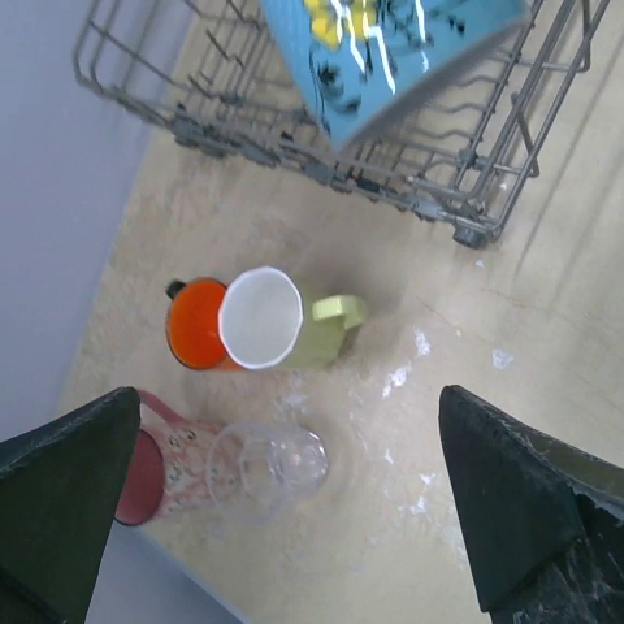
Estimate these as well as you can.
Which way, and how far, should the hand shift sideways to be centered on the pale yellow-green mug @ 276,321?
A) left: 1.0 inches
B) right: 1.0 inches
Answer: A
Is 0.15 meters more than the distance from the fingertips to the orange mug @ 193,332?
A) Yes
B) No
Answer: B
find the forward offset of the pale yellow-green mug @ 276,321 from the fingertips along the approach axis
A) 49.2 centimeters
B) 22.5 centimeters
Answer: B
